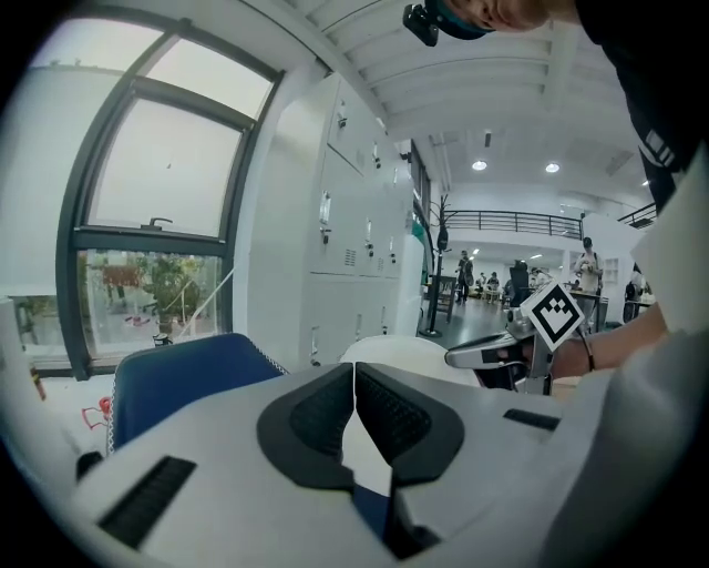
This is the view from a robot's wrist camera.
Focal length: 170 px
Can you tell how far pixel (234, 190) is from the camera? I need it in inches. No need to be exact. Estimated at 32 in.
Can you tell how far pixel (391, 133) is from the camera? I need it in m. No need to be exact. About 1.68 m from the camera.
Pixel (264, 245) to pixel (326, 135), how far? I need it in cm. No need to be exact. 49 cm or so.
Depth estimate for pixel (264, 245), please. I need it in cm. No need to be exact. That's 65 cm.
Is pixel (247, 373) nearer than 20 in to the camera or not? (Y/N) Y
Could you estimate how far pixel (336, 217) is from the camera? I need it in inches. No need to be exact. Depth: 23 in.
